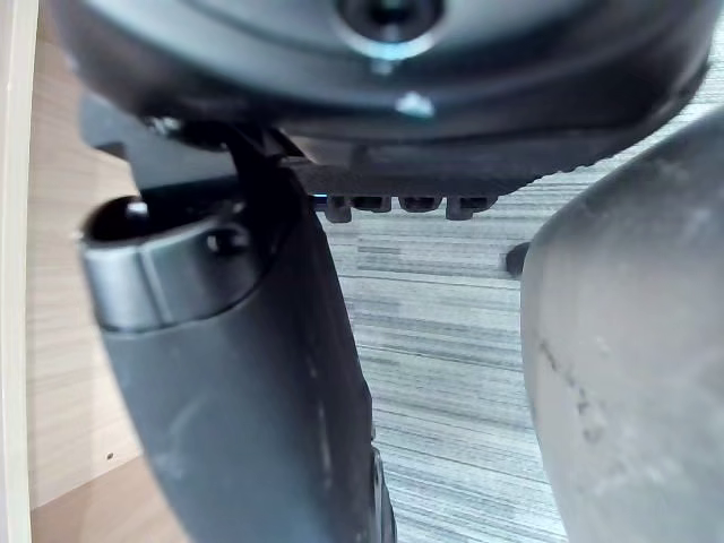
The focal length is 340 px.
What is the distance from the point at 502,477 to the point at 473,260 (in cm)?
37.7

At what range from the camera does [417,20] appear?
0.040 metres

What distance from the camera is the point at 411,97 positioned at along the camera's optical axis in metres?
0.046

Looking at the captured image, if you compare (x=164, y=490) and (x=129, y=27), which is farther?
(x=164, y=490)

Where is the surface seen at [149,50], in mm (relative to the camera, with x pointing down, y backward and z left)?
(-28, -41, 27)

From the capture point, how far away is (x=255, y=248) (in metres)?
0.049

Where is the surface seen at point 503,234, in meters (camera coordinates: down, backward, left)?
(-0.071, -0.559, -0.222)

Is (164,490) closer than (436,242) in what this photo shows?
Yes

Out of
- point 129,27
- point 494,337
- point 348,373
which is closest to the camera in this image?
point 129,27

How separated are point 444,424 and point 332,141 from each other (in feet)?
2.133

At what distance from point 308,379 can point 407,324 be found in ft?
1.900

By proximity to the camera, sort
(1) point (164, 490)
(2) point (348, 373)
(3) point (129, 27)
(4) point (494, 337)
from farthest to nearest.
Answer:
1. (4) point (494, 337)
2. (2) point (348, 373)
3. (1) point (164, 490)
4. (3) point (129, 27)

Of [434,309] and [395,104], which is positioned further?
[434,309]

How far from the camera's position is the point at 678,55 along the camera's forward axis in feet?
0.159

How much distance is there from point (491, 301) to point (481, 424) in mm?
219

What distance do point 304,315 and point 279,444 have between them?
0.023m

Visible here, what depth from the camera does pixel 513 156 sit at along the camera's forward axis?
0.063 m

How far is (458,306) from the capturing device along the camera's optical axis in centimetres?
59.5

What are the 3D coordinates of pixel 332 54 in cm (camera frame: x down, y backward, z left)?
(-2.7, -4.2, 0.5)

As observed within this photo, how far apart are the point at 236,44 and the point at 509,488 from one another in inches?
28.08

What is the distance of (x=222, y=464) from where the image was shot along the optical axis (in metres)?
0.060

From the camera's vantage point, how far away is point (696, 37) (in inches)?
1.86

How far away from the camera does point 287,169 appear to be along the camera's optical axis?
6.2cm
